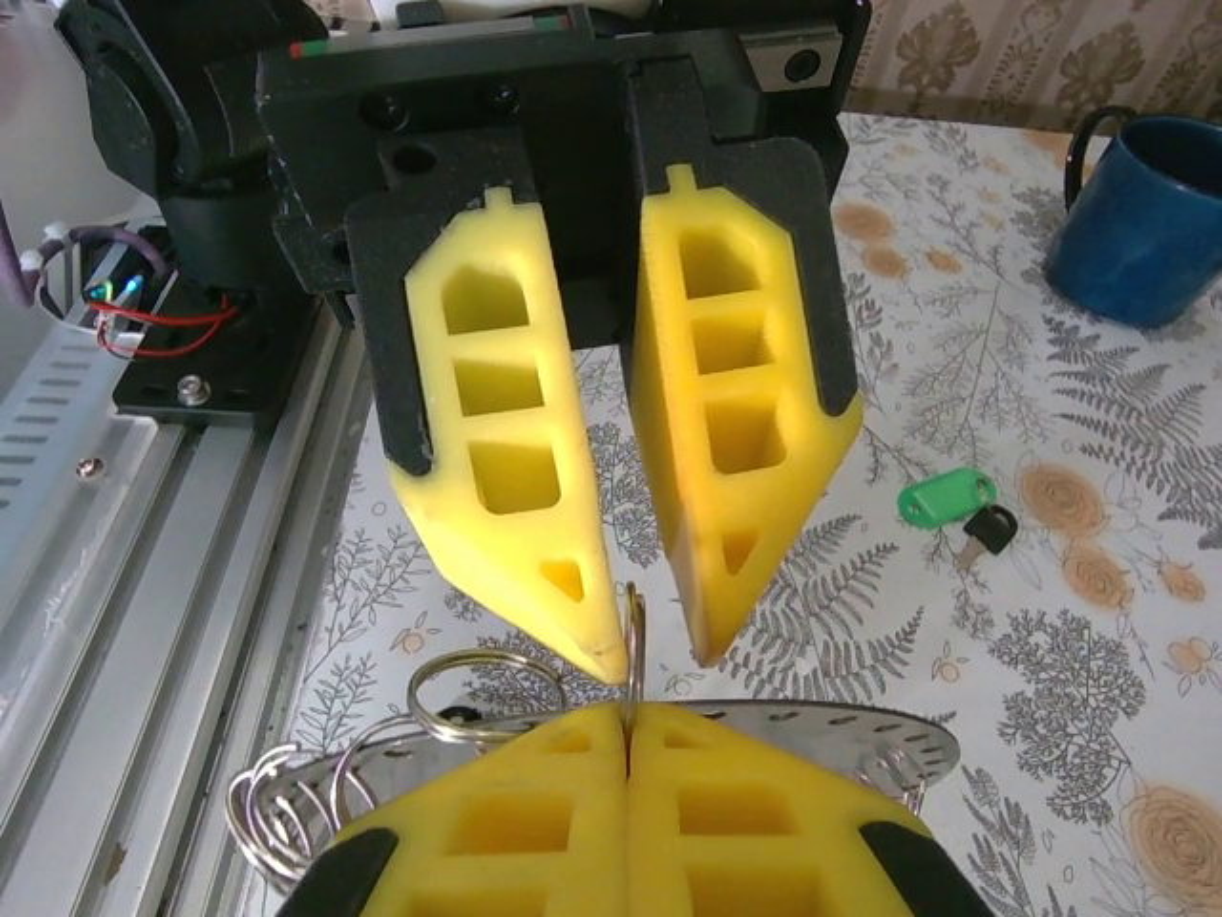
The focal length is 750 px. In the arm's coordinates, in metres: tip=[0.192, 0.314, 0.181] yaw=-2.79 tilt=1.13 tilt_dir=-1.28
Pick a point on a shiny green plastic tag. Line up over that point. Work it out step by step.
Shiny green plastic tag: pixel (957, 495)
Spot straight below the gripper: below the image
Error right in the image ≈ 0.173 m
Error up in the image ≈ 0.163 m
Image right, in the arm's axes = (cos(yaw), sin(yaw)) = (cos(-2.79), sin(-2.79)) = (-0.939, -0.344)
Image up, in the arm's axes = (-sin(yaw), cos(yaw)) = (0.344, -0.939)
Move = error right × image right + error up × image up = 0.173 × (-0.939, -0.344) + 0.163 × (0.344, -0.939) = (-0.106, -0.213) m
New position = tip + move = (0.192, 0.314) + (-0.106, -0.213) = (0.086, 0.101) m
Length of the move = √((-0.106)² + (-0.213)²) = 0.238 m
Lined up before moving (within 0.02 m)? 0.238 ≥ 0.02, so no
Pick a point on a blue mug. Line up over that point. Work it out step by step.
Blue mug: pixel (1135, 256)
Spot straight below the gripper: below the image
Error right in the image ≈ 0.296 m
Error up in the image ≈ 0.297 m
Image right, in the arm's axes = (cos(yaw), sin(yaw)) = (cos(-2.79), sin(-2.79)) = (-0.939, -0.344)
Image up, in the arm's axes = (-sin(yaw), cos(yaw)) = (0.344, -0.939)
Move = error right × image right + error up × image up = 0.296 × (-0.939, -0.344) + 0.297 × (0.344, -0.939) = (-0.176, -0.381) m
New position = tip + move = (0.192, 0.314) + (-0.176, -0.381) = (0.016, -0.067) m
Length of the move = √((-0.176)² + (-0.381)²) = 0.420 m
Lined up before moving (within 0.02 m)? 0.420 ≥ 0.02, so no
